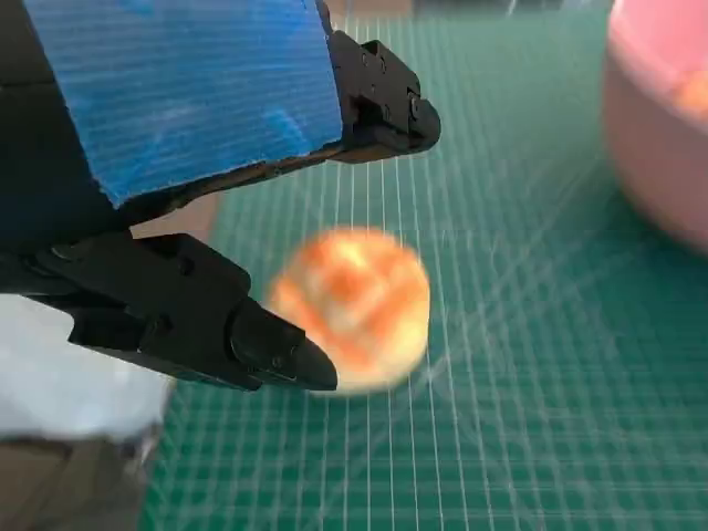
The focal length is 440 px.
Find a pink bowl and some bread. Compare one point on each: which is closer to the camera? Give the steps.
Pink bowl: at (657, 41), depth ≈ 24.6 cm
Bread: at (352, 288), depth ≈ 17.6 cm
Comparison: 17.6 < 24.6
Closer: bread
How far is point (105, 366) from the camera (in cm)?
20.7
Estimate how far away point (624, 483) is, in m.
0.169
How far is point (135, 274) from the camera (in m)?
0.075
